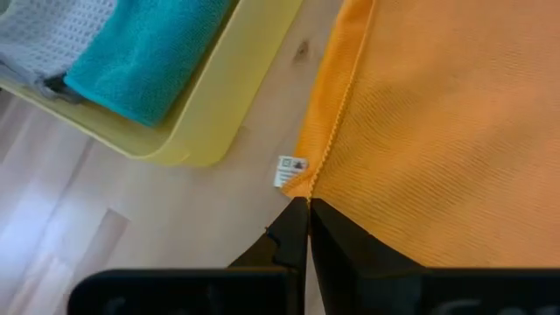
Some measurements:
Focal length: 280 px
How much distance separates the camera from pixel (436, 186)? 14.8 centimetres
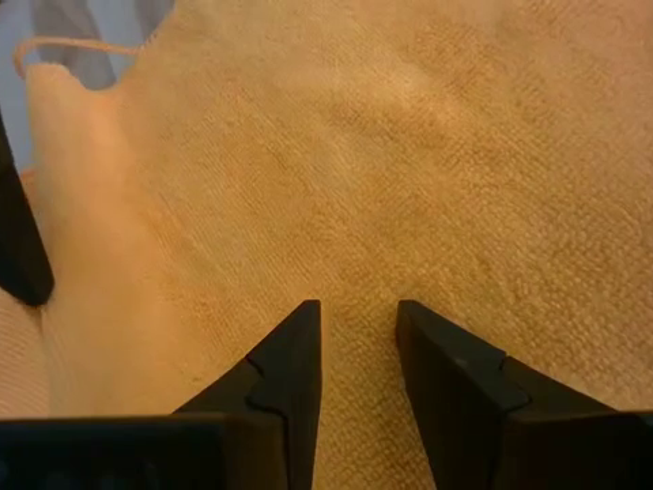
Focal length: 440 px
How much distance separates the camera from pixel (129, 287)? 14.9 centimetres
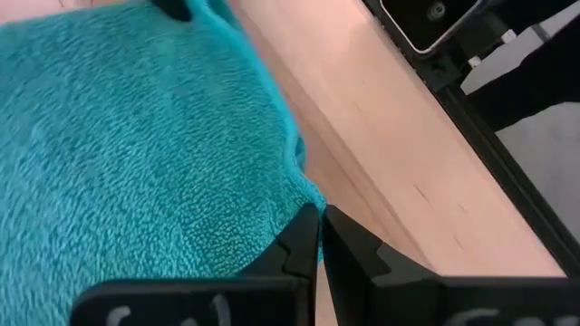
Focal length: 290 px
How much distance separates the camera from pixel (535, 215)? 16.1 centimetres
